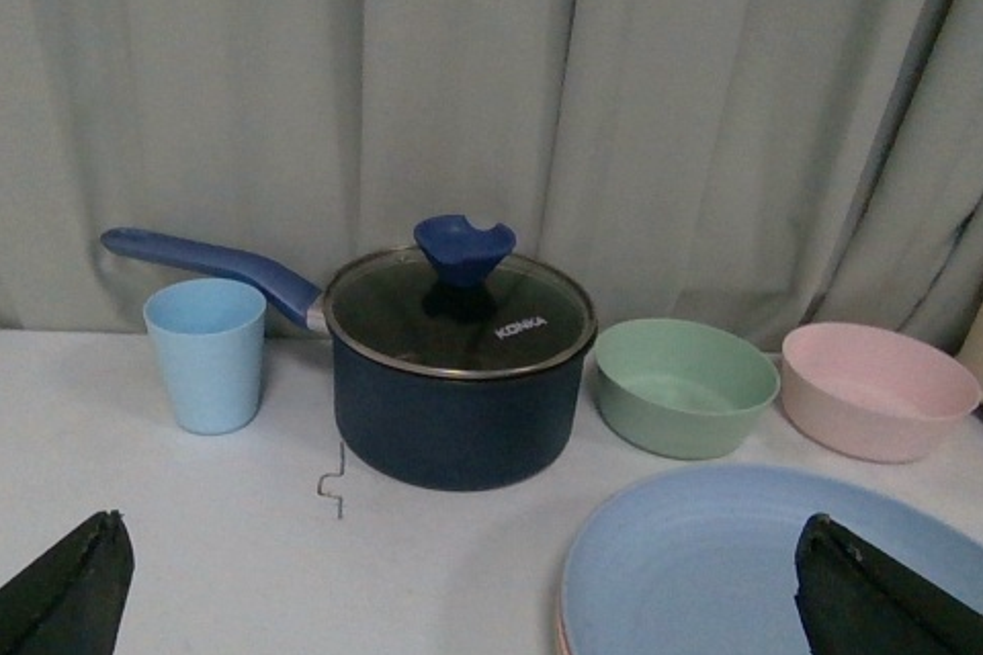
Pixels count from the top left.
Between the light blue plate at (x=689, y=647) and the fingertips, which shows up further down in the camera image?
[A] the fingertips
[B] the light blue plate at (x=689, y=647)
[B]
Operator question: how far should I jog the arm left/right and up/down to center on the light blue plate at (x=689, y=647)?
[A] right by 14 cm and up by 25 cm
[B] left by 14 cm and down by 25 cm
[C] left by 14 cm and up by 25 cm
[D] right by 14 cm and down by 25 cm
[D]
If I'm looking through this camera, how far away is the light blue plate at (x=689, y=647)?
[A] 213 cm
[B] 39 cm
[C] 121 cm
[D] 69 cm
[B]
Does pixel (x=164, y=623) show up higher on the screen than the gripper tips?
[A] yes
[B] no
[B]
